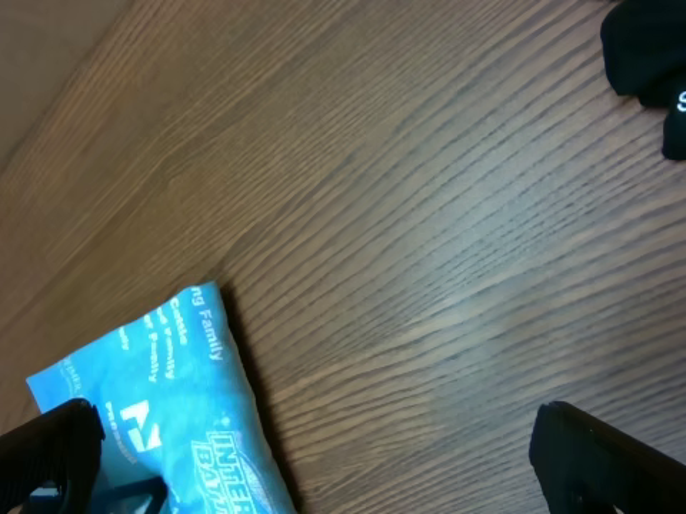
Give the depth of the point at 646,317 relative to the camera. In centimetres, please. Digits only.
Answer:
25.1
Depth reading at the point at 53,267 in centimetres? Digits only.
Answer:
46.6
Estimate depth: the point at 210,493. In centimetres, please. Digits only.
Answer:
33.1
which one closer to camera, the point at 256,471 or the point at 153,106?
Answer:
point at 256,471
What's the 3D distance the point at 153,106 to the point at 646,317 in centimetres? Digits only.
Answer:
39.8
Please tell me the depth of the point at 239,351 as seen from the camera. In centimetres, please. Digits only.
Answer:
36.5
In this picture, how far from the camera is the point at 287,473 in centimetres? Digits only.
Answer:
34.7
